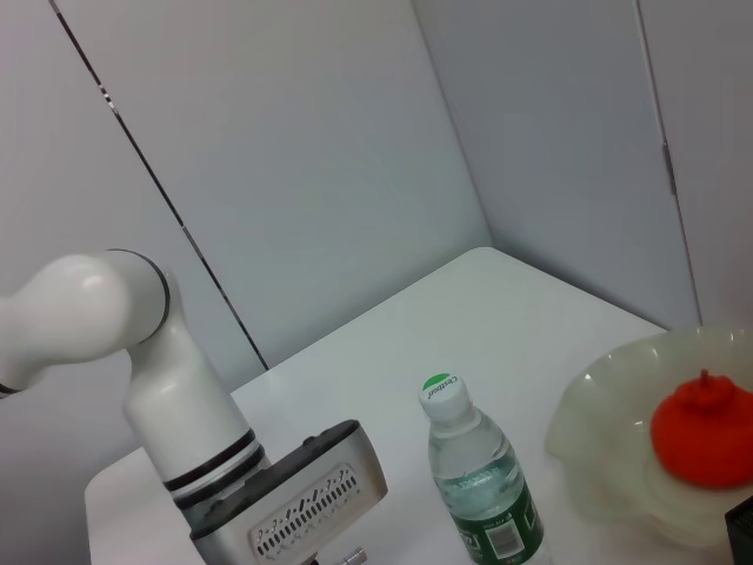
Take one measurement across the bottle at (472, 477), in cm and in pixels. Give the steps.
Actual size ≈ 5.8 cm
Edges: (439, 492), (516, 459)
Apparent size = sqrt((516 - 439)^2 + (492 - 459)^2) = 84 px
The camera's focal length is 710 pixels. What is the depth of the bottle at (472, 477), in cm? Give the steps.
Depth = focal length * actual size / apparent size = 710 * 5.8 / 84 = 49.0 cm
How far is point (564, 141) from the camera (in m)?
0.700
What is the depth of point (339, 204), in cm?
90.5
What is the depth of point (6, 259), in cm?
77.6
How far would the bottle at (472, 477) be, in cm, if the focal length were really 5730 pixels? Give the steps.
Depth = focal length * actual size / apparent size = 5730 * 5.8 / 84 = 395.6 cm
